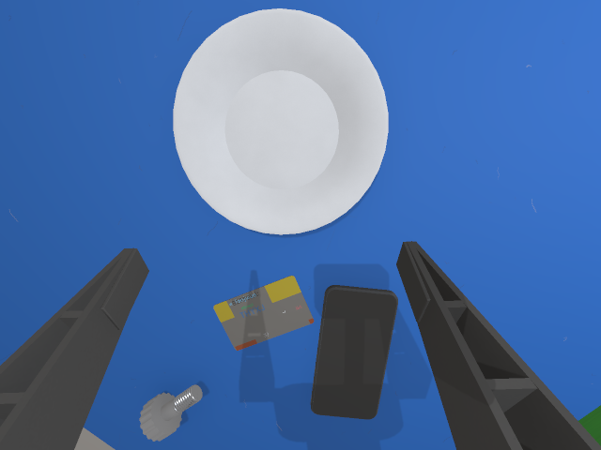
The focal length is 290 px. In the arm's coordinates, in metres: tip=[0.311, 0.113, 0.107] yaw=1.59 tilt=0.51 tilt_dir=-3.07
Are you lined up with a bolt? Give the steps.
Bolt: at (165, 412)
Going straight down, the gripper lands at: (290, 201)
Error right in the image ≈ -0.126 m
Error up in the image ≈ -0.201 m
Image right, in the arm's axes = (cos(yaw), sin(yaw)) = (cos(1.59), sin(1.59)) = (-0.019, 1.000)
Image up, in the arm's axes = (-sin(yaw), cos(yaw)) = (-1.000, -0.019)
Move = error right · image right + error up · image up = -0.126 · (-0.019, 1.000) + (-0.201) · (-1.000, -0.019) = (0.203, -0.122) m
New position = tip + move = (0.311, 0.113) + (0.203, -0.122) = (0.514, -0.009) m
Distance to move = √(0.203² + (-0.122)²) = 0.237 m
Lined up (within 0.02 m)? 0.237 ≥ 0.02, so no
